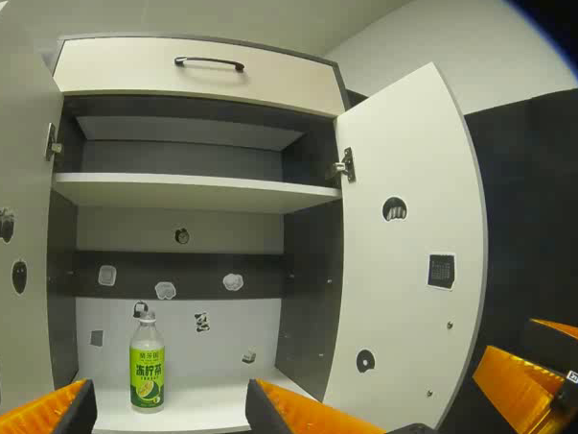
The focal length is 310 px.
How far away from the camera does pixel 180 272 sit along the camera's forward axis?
618 mm

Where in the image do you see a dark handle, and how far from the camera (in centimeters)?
[212, 60], 44.5 centimeters

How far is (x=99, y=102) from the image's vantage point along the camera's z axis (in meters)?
0.393

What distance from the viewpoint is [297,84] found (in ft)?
1.683

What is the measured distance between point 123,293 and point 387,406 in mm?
563

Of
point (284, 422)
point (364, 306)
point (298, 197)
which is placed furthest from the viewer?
point (298, 197)

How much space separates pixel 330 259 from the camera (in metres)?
0.552

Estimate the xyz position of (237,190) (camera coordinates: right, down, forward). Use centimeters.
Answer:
(-8.2, -4.8, 48.8)

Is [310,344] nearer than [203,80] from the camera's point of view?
No

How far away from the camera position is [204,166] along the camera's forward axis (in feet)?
2.275

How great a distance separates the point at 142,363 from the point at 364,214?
17.36 inches

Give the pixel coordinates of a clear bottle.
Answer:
(147, 366)

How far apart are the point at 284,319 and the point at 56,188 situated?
0.570m

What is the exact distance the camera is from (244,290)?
0.673m

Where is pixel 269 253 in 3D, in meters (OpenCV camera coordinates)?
(-0.044, 0.097, 0.712)

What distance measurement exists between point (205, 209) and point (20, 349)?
506mm

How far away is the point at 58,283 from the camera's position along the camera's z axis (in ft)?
1.309

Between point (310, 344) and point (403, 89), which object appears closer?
point (403, 89)

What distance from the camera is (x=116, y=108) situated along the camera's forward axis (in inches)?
16.98
